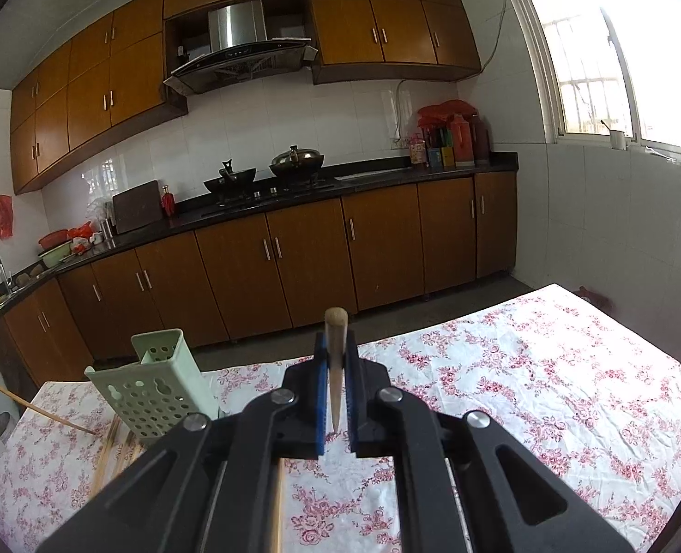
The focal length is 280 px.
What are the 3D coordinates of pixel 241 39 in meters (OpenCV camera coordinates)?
(-0.557, -1.342, 1.113)

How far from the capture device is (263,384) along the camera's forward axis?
374 mm

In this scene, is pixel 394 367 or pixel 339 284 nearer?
pixel 394 367

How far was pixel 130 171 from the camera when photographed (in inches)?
58.63

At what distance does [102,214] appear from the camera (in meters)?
1.47

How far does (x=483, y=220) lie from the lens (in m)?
1.50

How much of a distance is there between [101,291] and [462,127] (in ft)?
7.79

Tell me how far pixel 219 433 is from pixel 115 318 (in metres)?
1.80

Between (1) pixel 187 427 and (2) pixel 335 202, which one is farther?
(2) pixel 335 202

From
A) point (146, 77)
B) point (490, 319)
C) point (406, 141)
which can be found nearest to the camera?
point (490, 319)

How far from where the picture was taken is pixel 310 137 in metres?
1.68

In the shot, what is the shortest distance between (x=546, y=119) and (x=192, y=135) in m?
2.16

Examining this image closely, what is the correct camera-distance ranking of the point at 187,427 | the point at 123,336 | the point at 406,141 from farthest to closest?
1. the point at 406,141
2. the point at 123,336
3. the point at 187,427

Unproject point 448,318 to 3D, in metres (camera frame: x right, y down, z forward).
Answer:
(0.584, 0.229, 1.449)

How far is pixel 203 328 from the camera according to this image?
1.43 metres

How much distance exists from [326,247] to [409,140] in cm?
102.7

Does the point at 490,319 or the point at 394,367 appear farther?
the point at 490,319

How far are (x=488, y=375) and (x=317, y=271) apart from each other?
1.17 meters

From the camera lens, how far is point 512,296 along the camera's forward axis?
151.9 cm

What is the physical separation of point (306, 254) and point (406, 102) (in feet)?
4.33

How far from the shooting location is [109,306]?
1.25 m

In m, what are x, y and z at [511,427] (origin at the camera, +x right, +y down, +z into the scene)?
(0.189, 0.166, 0.238)

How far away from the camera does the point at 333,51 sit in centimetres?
119.6
